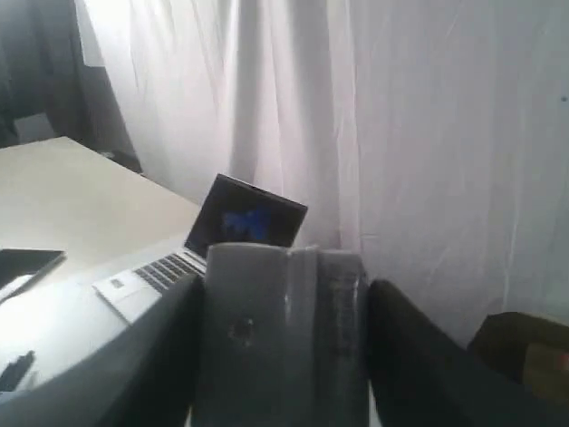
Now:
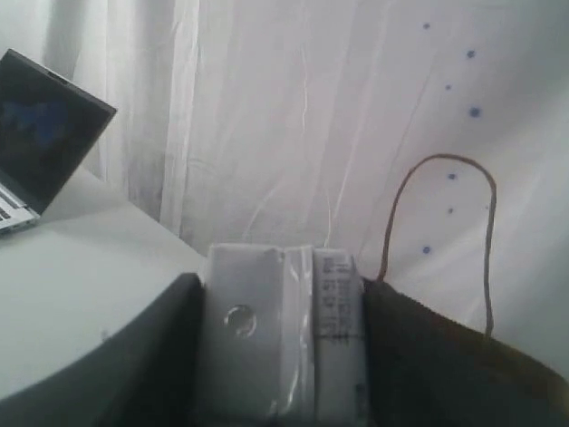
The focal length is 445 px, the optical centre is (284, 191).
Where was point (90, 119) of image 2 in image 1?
[287, 217]
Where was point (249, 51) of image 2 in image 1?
[405, 143]
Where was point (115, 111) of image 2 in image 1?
[307, 208]
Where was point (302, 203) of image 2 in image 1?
[475, 261]
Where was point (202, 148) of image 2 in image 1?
[372, 223]
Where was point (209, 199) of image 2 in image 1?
[384, 265]
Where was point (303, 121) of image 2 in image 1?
[465, 192]
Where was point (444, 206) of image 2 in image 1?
out of view
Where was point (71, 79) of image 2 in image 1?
[252, 182]
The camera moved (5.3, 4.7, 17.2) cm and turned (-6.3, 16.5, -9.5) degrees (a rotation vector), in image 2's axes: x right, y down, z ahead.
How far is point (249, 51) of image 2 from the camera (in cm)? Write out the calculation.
In image 1: (405, 143)
Lens distortion: small
With the camera's turn undone = (405, 143) rotated by (6.3, -16.5, 9.5) degrees = (285, 105)
Shift in y = 105 − 51 = 54 px
Pixels from centre = 105 − 191 = -86 px
Depth = (focal length × move down − pixels from centre × move ahead) / shift = (445 × 4.7 − (-86) × 17.2) / 54 = (2091.5 − (-1479.2)) / 54 = 3570.7 / 54 = 66.1 cm
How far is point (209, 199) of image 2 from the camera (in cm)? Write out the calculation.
In image 1: (384, 265)
Lens distortion: small
With the camera's turn undone = (384, 265) rotated by (6.3, -16.5, 9.5) degrees = (245, 219)
Shift in x = 245 − 209 = 36 px
Pixels from centre = 245 − 284 = -39 px
Depth = (focal length × move right − pixels from centre × move ahead) / shift = (445 × 5.3 − (-39) × 17.2) / 36 = (2358.5 − (-670.8)) / 36 = 3029.3 / 36 = 84.1 cm
